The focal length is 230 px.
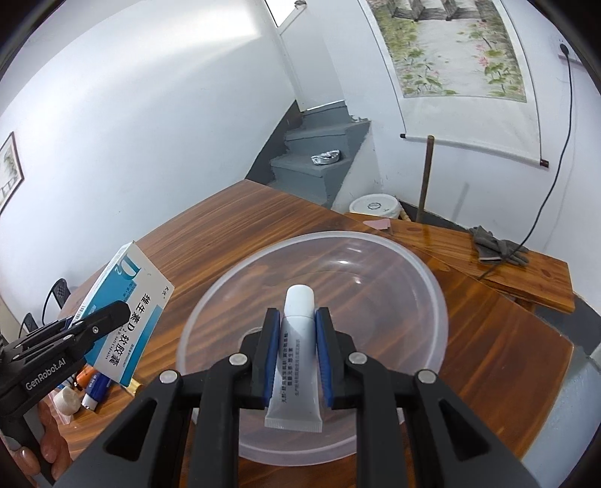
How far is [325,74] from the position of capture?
1.337m

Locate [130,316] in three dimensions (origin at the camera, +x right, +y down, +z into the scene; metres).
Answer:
(-0.129, 0.047, 0.140)

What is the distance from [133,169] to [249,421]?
209.0cm

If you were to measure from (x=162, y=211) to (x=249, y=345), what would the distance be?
207.0 cm

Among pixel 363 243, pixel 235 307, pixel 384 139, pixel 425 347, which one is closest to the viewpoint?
pixel 425 347

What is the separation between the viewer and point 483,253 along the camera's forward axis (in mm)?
524

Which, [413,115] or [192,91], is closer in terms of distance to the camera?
[413,115]

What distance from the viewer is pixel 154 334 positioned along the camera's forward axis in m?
0.259

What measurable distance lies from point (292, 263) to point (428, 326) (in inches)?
6.55

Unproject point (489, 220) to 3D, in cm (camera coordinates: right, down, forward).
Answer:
(91.2, -17.0, 78.9)

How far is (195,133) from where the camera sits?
5.296 ft

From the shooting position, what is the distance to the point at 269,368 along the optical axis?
0.077m

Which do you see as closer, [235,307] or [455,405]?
[455,405]

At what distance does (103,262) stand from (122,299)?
2.257 meters

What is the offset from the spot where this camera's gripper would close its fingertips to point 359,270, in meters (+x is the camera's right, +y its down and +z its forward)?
(0.064, -0.022, 0.101)

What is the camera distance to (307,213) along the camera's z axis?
40.1cm

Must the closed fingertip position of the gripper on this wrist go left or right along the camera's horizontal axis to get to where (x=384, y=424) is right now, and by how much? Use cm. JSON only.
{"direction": "right", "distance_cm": 2.2}

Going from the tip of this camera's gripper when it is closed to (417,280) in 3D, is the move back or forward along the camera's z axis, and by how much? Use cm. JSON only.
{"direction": "forward", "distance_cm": 3.5}

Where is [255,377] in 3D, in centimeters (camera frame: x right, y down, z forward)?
(-1.4, 4.1, 7.0)

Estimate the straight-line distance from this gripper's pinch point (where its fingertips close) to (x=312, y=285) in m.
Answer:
0.113

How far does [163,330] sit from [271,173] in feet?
6.586

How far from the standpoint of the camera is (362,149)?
1.289 meters

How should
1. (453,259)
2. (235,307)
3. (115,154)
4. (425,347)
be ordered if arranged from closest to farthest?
(425,347), (235,307), (453,259), (115,154)

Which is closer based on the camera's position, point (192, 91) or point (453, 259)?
point (453, 259)

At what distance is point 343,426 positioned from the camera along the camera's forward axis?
0.388 ft

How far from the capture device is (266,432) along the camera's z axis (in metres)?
0.129

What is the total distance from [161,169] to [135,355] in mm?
1962
